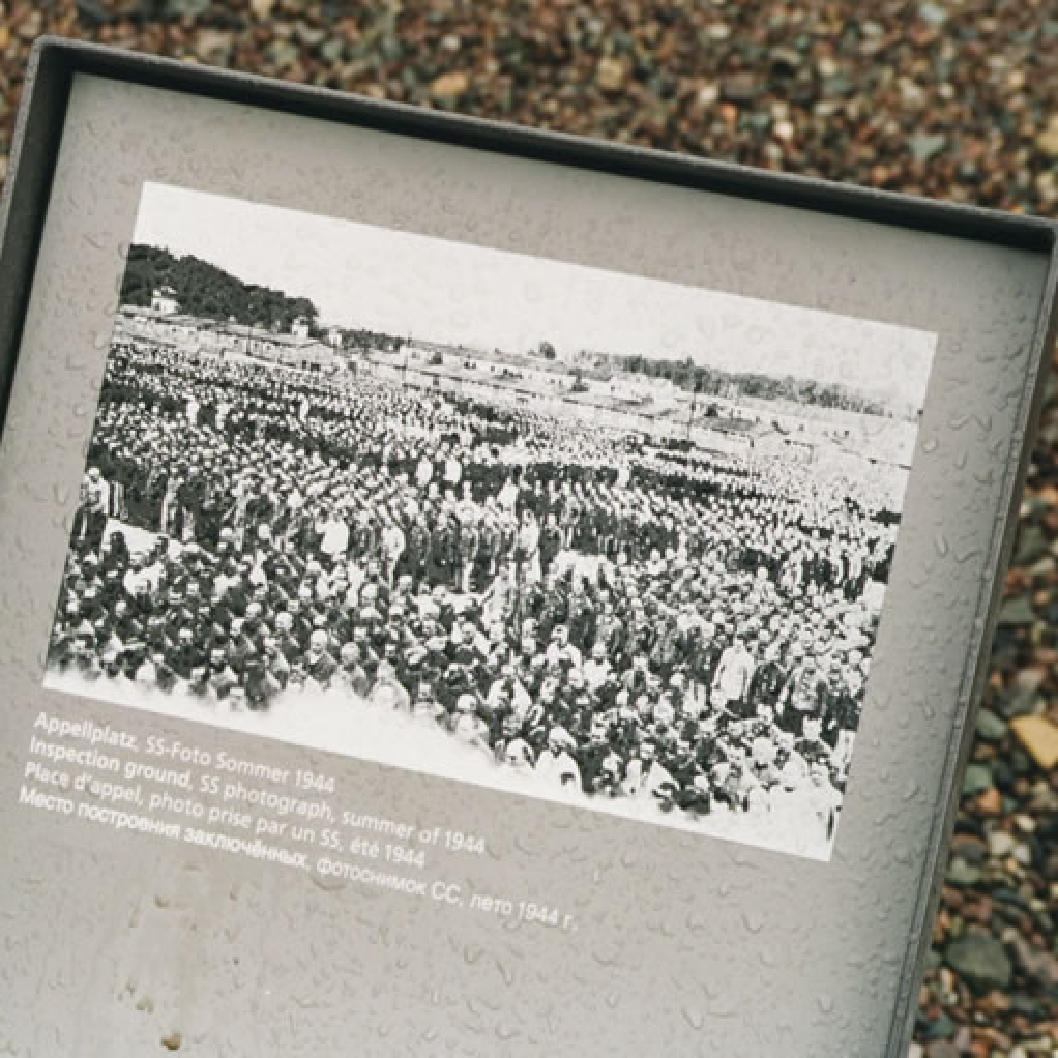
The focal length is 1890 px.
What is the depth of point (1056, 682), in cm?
87.0
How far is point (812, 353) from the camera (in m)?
0.730
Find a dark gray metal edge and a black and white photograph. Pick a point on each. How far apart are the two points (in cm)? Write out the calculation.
Dark gray metal edge: pixel (562, 145), depth ≈ 72.5 cm
Black and white photograph: pixel (493, 518), depth ≈ 73.5 cm
Difference in the image plane ≈ 14.5 cm
Depth difference = 73.5 - 72.5 = 1.0 cm
Total distance = √(difference in the image plane² + depth difference²) = √(14.5² + 1.0²) = 14.5 cm
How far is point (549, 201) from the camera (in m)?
0.738
